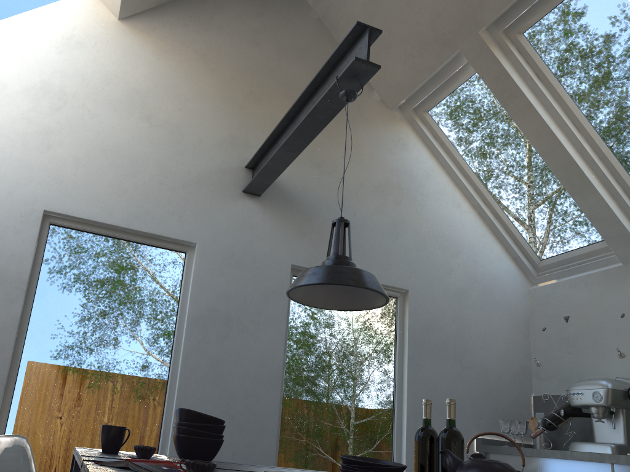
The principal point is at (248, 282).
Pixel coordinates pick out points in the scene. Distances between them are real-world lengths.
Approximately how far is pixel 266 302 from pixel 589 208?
7.63ft

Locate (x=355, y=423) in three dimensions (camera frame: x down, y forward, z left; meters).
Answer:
(1.00, 3.79, -0.75)

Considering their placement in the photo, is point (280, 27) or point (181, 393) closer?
point (181, 393)

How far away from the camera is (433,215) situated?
4.36m

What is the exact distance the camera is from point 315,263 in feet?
12.8

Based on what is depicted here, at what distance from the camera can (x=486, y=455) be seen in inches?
153

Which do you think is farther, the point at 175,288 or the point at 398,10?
the point at 398,10

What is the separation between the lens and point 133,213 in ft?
11.6

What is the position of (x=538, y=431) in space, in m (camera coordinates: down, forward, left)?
(1.02, 3.68, -1.97)

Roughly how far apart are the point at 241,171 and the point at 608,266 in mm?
2744

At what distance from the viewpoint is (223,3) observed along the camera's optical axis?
13.6 feet

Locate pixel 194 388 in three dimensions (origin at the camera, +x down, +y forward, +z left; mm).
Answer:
(670, 3392, 346)

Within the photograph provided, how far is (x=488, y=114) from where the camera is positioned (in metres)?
4.04

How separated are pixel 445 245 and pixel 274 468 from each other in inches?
103

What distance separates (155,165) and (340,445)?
229 cm

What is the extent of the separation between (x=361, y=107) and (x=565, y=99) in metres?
1.45

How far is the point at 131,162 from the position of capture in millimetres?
3601

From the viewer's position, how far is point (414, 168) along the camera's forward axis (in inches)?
174

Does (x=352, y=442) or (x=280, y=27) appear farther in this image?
(x=280, y=27)

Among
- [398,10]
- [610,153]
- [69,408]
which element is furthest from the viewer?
[398,10]

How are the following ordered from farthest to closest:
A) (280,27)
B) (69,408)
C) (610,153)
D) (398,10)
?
(280,27), (398,10), (610,153), (69,408)

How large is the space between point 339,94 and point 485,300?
99.8 inches

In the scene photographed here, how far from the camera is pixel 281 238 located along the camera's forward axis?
3843 millimetres
